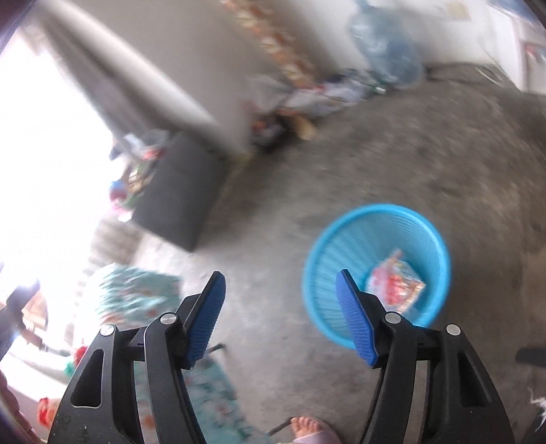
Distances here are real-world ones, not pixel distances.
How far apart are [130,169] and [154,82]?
2.149ft

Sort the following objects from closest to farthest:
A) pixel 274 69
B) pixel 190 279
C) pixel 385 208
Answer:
pixel 385 208 → pixel 190 279 → pixel 274 69

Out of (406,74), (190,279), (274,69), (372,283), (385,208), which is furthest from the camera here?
(274,69)

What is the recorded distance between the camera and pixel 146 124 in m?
1.089

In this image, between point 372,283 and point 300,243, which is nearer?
point 372,283

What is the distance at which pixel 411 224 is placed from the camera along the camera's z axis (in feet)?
1.104

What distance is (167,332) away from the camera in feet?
0.212

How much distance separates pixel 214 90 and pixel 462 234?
1240mm

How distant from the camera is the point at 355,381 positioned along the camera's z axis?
0.405 meters

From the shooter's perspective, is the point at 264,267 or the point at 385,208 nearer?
the point at 385,208

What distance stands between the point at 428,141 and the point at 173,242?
1.201 meters

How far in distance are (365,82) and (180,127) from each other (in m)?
1.101

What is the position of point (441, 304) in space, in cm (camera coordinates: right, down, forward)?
(24.2, 11.9, 22.9)

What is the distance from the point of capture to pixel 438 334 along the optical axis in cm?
5.9

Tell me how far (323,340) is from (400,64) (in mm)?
1090

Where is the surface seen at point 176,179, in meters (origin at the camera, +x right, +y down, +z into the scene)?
(-0.502, -0.219, 1.043)

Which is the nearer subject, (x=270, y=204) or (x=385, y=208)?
(x=385, y=208)

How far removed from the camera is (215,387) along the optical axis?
0.281 metres

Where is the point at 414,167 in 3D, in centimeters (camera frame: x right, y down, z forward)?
(43.9, -17.0, 56.6)

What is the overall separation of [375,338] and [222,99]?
124.5cm

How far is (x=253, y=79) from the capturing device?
1.048m

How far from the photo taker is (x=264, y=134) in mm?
999

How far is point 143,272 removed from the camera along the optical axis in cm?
51.2
